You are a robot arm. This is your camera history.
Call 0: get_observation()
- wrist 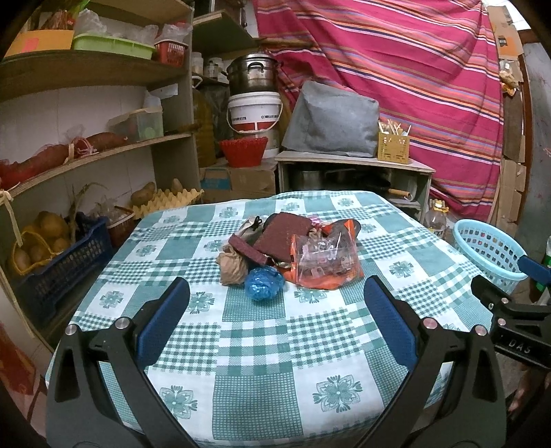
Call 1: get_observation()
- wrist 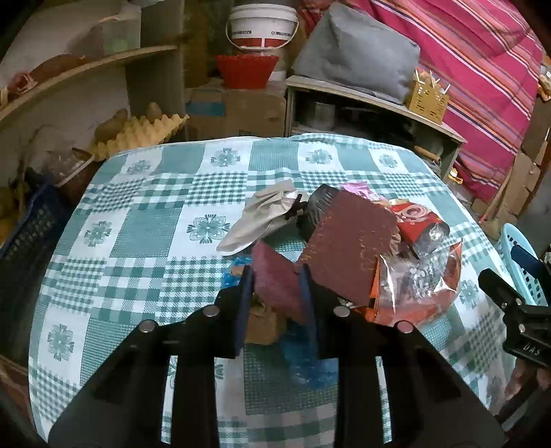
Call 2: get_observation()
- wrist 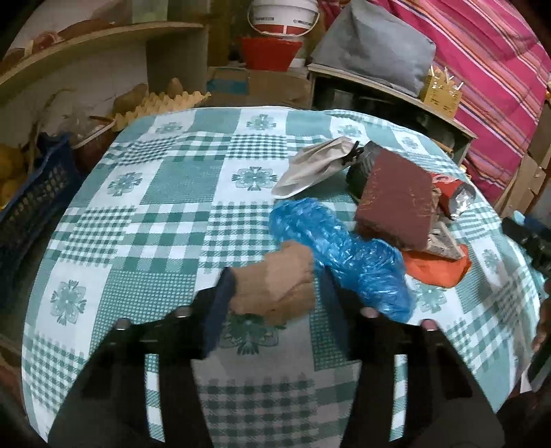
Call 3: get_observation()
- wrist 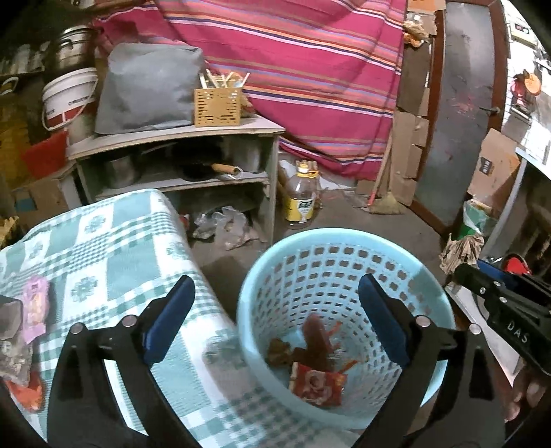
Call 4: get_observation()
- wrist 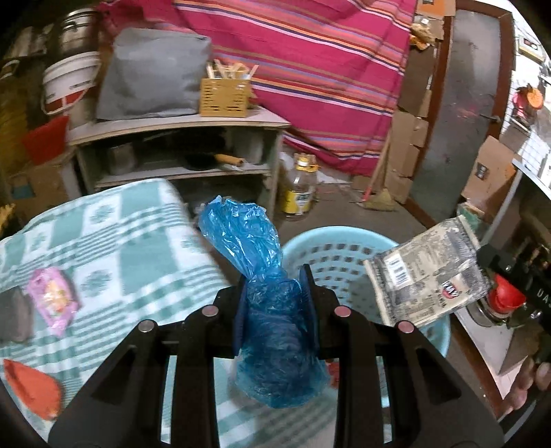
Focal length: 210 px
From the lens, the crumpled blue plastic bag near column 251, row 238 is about 0.13 meters away.
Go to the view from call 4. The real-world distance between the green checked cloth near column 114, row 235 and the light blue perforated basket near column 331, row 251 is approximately 0.33 meters.
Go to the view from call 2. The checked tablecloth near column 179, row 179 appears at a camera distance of 0.21 meters.
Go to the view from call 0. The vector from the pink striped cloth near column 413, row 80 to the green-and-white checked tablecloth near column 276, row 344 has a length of 1.47 meters.
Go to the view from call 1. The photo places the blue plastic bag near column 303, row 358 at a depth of 0.11 meters.
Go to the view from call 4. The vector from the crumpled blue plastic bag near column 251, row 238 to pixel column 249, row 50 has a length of 0.97 meters.
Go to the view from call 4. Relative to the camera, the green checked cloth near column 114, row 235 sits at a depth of 0.25 meters.
